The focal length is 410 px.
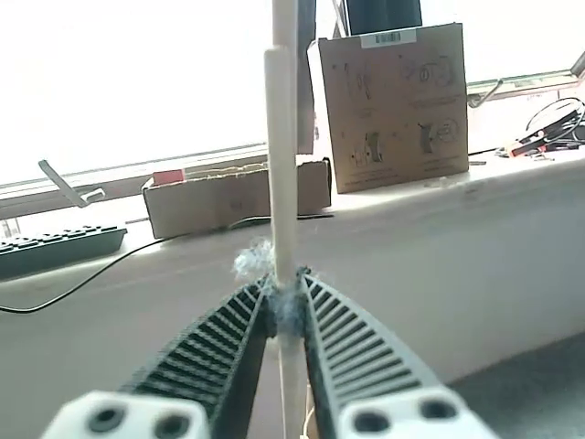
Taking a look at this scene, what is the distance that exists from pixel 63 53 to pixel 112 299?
16.92 inches

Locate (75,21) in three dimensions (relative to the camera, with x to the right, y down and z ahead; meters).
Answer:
(-0.315, -0.288, 0.603)

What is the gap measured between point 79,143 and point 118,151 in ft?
0.20

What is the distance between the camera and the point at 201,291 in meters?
0.43

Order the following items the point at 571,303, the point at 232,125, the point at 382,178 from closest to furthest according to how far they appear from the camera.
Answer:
the point at 382,178, the point at 571,303, the point at 232,125

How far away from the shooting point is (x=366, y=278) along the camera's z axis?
1.603 ft

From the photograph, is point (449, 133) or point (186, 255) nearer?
point (186, 255)

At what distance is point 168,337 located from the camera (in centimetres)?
42.1

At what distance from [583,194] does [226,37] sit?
0.58m

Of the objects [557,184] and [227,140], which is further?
[227,140]

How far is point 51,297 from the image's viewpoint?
1.181 feet

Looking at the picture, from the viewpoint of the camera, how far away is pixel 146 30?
2.111 ft

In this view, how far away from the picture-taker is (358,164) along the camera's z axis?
19.99 inches

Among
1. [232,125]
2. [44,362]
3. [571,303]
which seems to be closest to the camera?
[44,362]

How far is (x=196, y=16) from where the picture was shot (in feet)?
2.15

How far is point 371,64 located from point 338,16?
0.595ft

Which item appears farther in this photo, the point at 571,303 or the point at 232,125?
the point at 232,125

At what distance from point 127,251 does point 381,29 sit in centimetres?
45.5

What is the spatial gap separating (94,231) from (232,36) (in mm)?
441

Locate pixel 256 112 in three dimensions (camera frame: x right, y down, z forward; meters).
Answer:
(-0.065, -0.196, 0.758)

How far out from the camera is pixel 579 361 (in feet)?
1.88

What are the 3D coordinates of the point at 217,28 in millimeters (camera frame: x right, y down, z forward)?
(-121, -309, 674)

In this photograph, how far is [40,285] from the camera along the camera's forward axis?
35.9 centimetres
